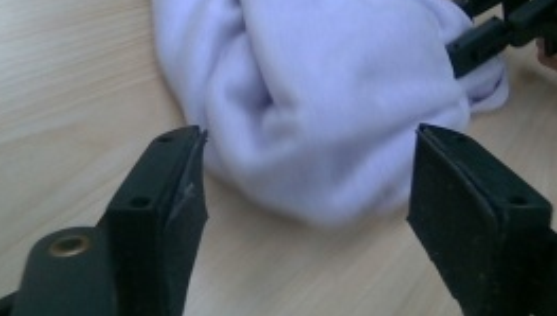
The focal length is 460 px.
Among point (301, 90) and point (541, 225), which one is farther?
point (301, 90)

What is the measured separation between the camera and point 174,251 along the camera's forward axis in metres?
0.079

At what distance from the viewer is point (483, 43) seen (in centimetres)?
25.5

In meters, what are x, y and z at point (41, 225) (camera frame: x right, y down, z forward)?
(-0.088, 0.025, 0.169)

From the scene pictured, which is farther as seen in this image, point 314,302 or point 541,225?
point 314,302

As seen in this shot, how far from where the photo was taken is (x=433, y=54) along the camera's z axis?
221mm

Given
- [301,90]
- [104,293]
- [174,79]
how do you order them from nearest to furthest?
[104,293] → [301,90] → [174,79]

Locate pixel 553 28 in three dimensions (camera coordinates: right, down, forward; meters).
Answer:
(0.154, -0.072, 0.256)

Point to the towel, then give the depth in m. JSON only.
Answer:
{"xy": [314, 56], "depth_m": 0.192}

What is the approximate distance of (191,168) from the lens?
0.301ft

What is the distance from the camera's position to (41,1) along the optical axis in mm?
248

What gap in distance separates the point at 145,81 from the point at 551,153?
257 mm

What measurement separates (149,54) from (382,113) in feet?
0.434

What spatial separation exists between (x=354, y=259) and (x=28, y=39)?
19.2 centimetres

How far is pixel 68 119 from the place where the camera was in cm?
20.3

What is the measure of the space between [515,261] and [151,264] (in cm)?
5.7

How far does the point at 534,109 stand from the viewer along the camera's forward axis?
1.090 ft

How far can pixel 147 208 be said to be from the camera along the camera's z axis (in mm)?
71
